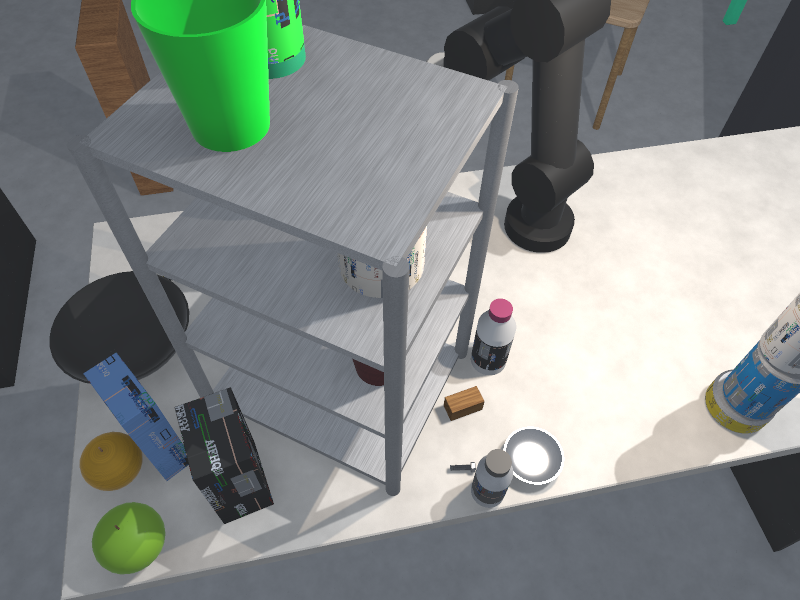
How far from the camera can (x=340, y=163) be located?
513 mm

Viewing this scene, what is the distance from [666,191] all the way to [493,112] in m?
0.712

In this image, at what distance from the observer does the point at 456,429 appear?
0.883 meters

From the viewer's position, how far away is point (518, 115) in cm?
257.6

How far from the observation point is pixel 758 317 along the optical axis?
39.22 inches

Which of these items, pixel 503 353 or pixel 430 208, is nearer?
pixel 430 208

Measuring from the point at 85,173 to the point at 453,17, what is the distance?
275.4 cm

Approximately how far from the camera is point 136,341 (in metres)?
0.952

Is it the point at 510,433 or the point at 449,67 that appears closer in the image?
the point at 510,433

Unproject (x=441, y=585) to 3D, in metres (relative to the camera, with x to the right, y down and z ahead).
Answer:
(0.101, 0.692, 1.566)

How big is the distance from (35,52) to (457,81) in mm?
2862

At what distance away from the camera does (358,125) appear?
53.9 centimetres

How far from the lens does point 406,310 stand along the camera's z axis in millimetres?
491

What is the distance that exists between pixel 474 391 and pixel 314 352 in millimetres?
246

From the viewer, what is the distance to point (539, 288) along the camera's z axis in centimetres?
102.2

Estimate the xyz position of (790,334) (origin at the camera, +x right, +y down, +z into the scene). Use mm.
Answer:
(444, 39, 734)

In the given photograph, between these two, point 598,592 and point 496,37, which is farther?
point 598,592
